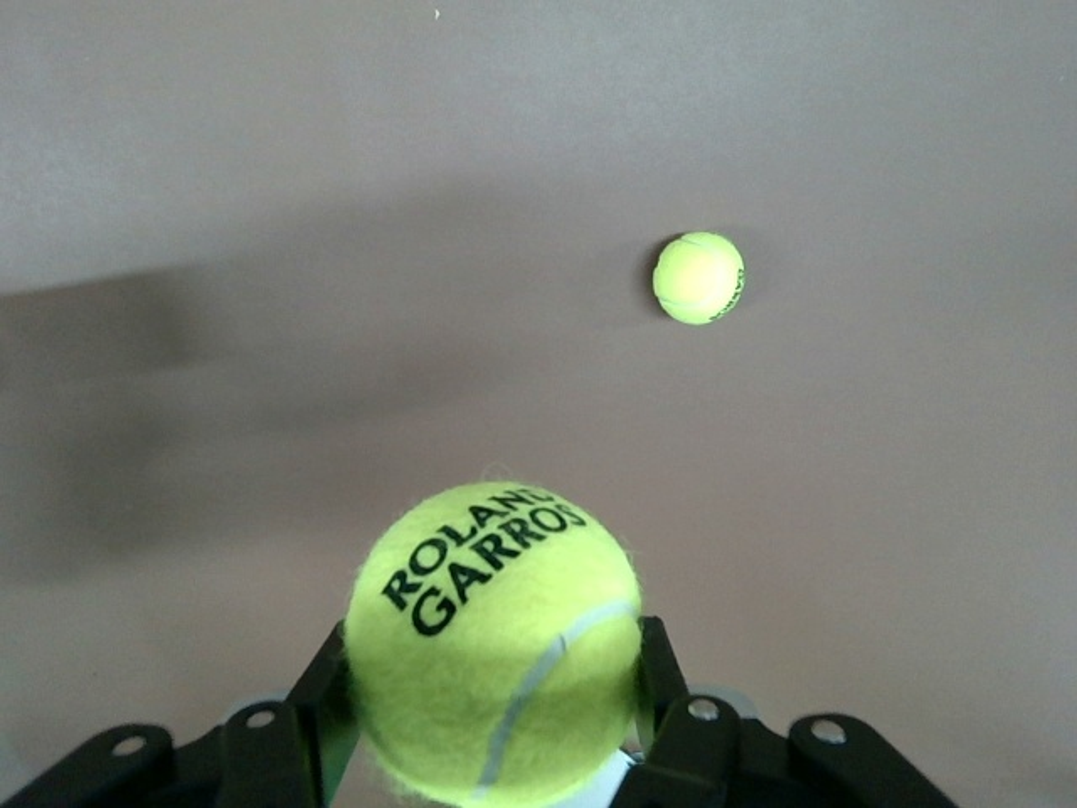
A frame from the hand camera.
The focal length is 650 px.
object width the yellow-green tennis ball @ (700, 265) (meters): 0.064
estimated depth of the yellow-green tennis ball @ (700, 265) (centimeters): 46.4
